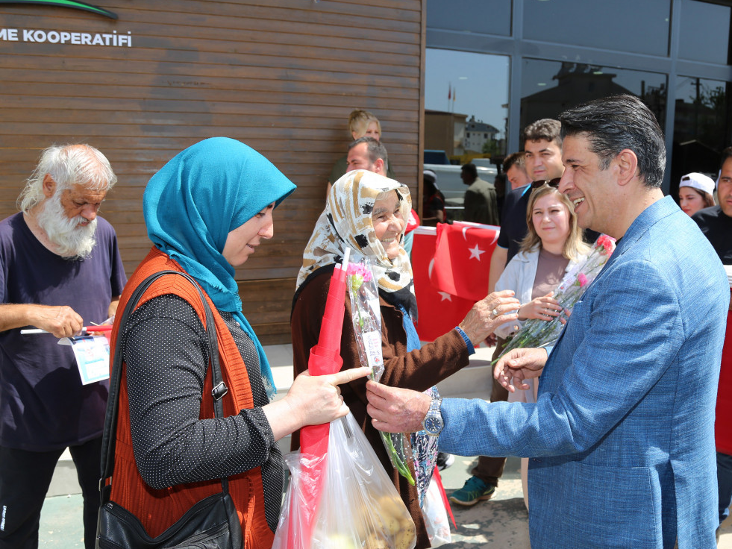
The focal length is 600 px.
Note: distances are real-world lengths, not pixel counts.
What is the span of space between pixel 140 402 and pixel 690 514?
4.58 feet

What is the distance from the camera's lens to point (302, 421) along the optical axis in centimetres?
148

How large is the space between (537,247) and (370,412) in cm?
208

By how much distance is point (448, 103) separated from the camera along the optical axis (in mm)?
6611

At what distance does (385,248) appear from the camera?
2.38m

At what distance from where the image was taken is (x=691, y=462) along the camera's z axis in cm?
151

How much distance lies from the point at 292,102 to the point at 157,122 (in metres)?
1.22

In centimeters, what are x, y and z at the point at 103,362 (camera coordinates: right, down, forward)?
(-108, 37, 252)

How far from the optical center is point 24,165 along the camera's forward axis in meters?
4.96

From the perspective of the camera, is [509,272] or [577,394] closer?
[577,394]

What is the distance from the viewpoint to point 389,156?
6.11m

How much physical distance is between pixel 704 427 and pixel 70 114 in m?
5.13

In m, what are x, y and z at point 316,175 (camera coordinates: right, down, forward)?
(-0.48, -0.95, 5.85)

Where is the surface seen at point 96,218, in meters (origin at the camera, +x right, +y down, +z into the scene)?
(-1.21, -0.25, 2.77)

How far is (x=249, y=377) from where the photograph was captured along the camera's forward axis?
159cm

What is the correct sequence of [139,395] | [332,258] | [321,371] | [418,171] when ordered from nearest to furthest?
1. [139,395]
2. [321,371]
3. [332,258]
4. [418,171]

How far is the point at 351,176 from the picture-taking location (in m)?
2.29

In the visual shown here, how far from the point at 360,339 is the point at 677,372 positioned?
901 mm

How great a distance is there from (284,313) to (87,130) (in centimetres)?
232

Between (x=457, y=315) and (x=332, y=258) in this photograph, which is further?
(x=457, y=315)

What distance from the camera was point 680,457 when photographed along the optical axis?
4.92 ft

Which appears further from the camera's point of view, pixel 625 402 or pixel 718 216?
pixel 718 216

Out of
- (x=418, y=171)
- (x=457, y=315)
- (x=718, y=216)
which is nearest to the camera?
(x=718, y=216)
